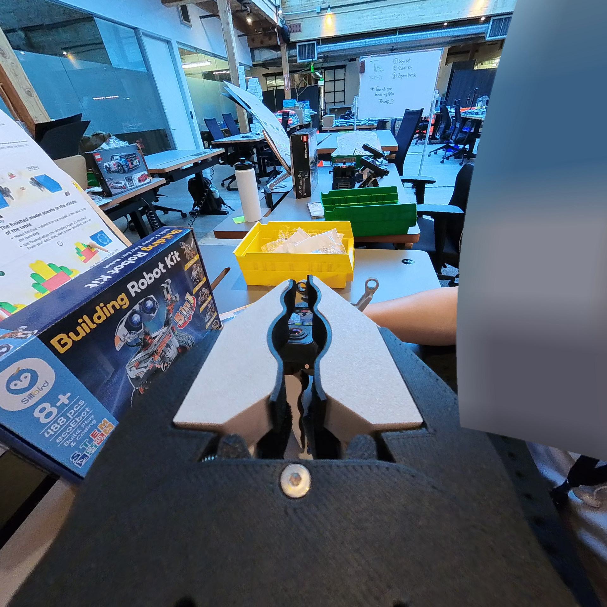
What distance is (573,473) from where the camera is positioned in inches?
11.18

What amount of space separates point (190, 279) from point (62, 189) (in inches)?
9.08

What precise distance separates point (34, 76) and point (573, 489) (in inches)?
221.74

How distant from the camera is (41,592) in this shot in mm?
41

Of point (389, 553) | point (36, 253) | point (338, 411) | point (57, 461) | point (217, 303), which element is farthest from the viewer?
point (217, 303)

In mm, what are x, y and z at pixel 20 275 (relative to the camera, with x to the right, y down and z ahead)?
(-359, -36, 323)

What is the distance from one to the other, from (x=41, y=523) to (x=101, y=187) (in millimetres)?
2059

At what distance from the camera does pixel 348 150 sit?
1.56m

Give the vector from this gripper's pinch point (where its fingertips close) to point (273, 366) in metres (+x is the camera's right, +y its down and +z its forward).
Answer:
(-0.009, 0.034, -0.073)

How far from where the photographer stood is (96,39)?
154.77 inches

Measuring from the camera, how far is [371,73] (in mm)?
3019

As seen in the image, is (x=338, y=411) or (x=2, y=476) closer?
(x=338, y=411)

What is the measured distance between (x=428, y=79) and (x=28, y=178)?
401.1 centimetres

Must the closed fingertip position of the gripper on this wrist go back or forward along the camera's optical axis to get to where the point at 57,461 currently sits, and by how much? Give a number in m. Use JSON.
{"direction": "forward", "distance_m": 0.108}

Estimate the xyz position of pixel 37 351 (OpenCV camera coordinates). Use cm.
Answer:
(-24.3, 4.4, 23.3)

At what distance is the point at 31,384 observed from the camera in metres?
0.23

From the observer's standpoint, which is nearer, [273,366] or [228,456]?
[228,456]

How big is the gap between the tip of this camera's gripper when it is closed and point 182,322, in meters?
0.34

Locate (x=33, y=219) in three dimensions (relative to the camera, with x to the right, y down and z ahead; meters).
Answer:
(-0.372, -0.115, 0.350)

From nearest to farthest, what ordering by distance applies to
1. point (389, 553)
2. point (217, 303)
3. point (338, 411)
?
point (389, 553), point (338, 411), point (217, 303)

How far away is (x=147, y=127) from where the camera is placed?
4.98 m

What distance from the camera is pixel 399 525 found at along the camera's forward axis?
0.145 ft

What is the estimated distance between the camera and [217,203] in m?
3.39

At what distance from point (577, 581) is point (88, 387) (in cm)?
51.1

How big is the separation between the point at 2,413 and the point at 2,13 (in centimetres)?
540.4

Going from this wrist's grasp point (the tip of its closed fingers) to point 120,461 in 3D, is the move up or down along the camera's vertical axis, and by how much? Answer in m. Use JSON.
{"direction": "down", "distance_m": 0.050}

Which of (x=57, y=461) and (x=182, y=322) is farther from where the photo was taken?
(x=182, y=322)
